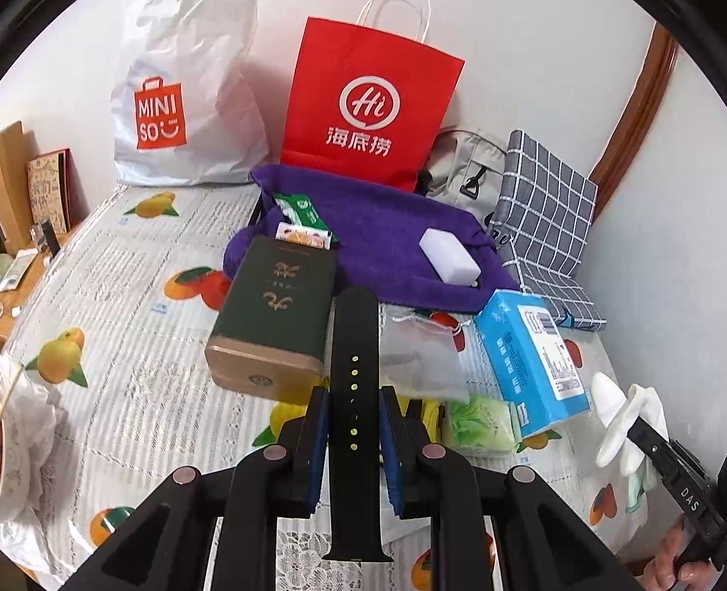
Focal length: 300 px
[request] what is distance of pixel x=198, y=438 to the camera
A rough figure will do.
[reply] around 0.17m
[request] Is distance camera to pixel x=128, y=413 smaller than 0.13m? True or false?
[reply] false
[request] Between pixel x=546, y=287 and pixel x=420, y=189, which is nearer the lens?
[reply] pixel x=546, y=287
[request] whats closer to the camera pixel x=506, y=365 or pixel x=211, y=325
[reply] pixel x=211, y=325
[request] what depth is pixel x=176, y=141 at
A rough figure will do.
[reply] around 0.29m
